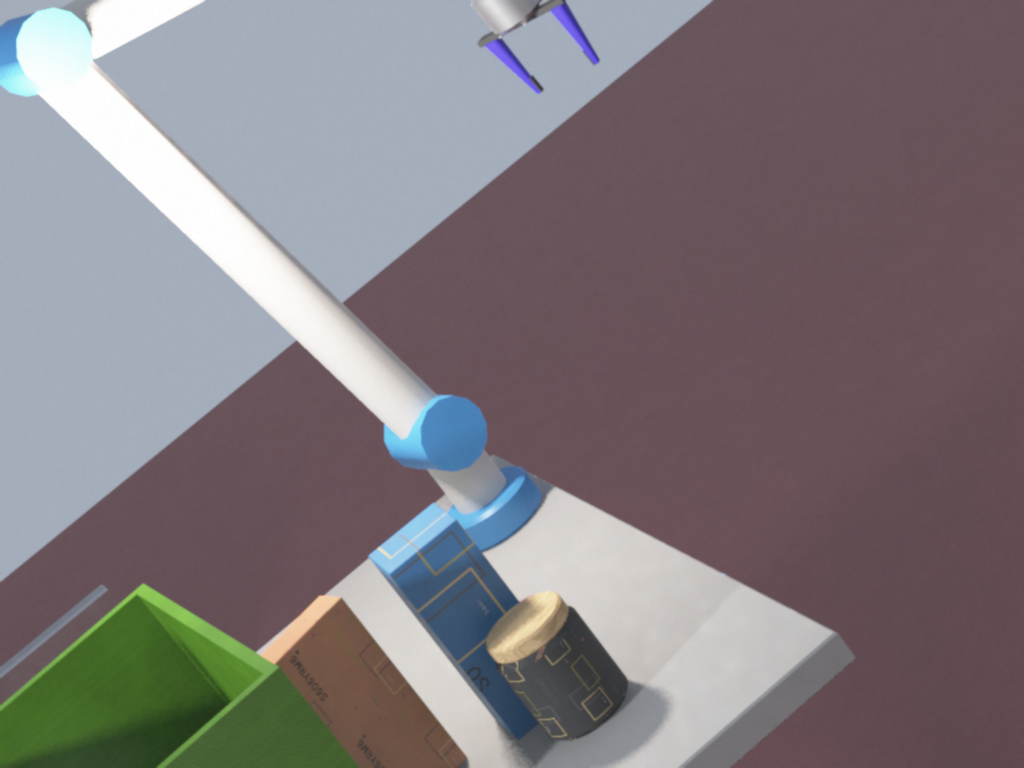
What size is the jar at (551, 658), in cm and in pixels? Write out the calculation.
True span ~ 12.0 cm
Endpoints: (513, 608), (601, 725)
Span in the image = sqrt((601 - 513)**2 + (725 - 608)**2) = 146 px
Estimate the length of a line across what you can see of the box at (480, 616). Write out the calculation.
True span ~ 7.6 cm
Endpoints: (440, 649), (512, 592)
Span in the image = sqrt((512 - 440)**2 + (649 - 592)**2) = 92 px
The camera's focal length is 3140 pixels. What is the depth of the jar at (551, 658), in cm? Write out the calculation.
Distance from the camera = focal length * true span / span in the image = 3140 * 12.0 / 146 = 258.1 cm
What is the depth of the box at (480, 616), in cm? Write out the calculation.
Distance from the camera = focal length * true span / span in the image = 3140 * 7.6 / 92 = 259.4 cm
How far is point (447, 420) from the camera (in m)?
2.96
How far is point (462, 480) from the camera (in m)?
2.99
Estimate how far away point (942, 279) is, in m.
5.26
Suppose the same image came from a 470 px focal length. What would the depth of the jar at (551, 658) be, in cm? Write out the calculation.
Distance from the camera = focal length * true span / span in the image = 470 * 12.0 / 146 = 38.6 cm
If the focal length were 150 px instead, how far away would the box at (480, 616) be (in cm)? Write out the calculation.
Distance from the camera = focal length * true span / span in the image = 150 * 7.6 / 92 = 12.4 cm
